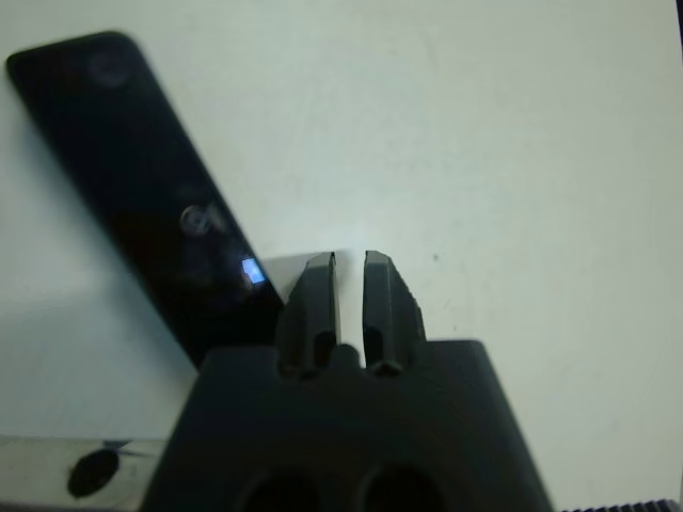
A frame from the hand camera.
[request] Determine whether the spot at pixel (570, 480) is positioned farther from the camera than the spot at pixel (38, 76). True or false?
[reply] true
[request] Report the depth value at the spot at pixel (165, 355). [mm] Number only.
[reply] 94
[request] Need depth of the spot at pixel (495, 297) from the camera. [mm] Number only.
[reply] 176
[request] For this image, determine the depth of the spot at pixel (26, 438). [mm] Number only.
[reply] 79
